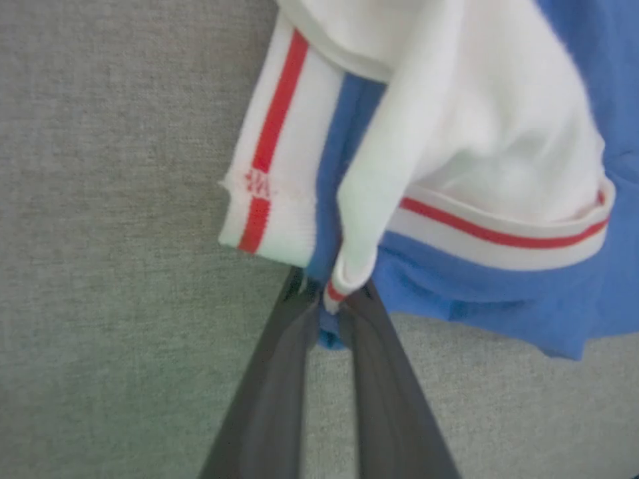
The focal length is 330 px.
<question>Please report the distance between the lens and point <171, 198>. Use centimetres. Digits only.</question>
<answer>10.1</answer>
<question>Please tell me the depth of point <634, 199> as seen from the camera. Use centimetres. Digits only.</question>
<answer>14.9</answer>
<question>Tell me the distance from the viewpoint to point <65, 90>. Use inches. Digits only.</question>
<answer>3.7</answer>
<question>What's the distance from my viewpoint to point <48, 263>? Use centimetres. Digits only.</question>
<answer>9.2</answer>
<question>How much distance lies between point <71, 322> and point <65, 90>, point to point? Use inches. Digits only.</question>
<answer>2.7</answer>
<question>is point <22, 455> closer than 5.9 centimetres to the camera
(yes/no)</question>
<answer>No.</answer>
